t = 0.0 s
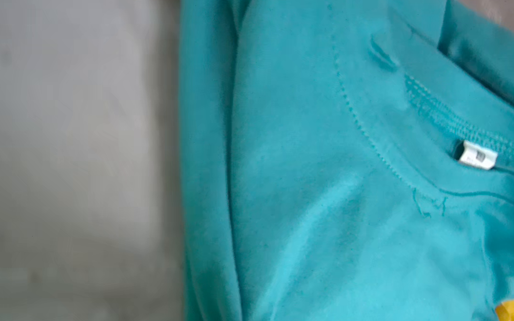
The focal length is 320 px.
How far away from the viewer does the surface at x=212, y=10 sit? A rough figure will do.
About 7 centimeters
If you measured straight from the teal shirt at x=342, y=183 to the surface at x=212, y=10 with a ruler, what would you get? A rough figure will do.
About 6 centimeters
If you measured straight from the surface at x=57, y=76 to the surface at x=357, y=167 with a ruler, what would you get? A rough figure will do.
About 8 centimeters
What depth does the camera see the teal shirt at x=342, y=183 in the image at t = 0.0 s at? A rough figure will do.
About 9 centimeters
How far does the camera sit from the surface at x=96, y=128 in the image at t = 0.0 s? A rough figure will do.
About 7 centimeters
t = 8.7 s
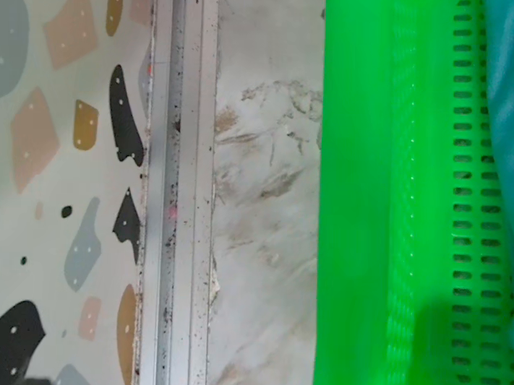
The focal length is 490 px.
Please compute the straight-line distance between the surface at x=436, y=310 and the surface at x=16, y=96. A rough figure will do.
About 19 centimeters
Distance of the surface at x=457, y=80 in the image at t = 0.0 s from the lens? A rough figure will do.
About 12 centimeters
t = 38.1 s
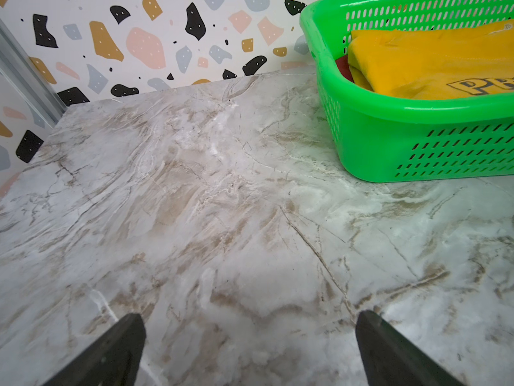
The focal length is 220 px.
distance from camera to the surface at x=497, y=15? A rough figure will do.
About 30 centimeters
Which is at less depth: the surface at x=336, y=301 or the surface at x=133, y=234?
The surface at x=336, y=301
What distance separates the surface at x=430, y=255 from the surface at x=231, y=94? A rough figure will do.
About 32 centimeters
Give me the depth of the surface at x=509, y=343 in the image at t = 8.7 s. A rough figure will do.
About 20 centimeters
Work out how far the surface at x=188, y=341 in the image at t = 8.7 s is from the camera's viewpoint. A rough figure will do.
About 24 centimeters
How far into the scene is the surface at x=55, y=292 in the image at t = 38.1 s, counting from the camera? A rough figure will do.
About 17 centimeters
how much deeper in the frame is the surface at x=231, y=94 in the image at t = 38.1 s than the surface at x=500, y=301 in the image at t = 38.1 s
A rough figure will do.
About 20 centimeters
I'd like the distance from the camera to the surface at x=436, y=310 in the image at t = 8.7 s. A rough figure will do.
About 20 centimeters
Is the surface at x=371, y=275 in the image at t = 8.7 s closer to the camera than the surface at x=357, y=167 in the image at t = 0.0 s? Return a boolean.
False
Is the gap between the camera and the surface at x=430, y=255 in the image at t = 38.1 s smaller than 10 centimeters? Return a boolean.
False
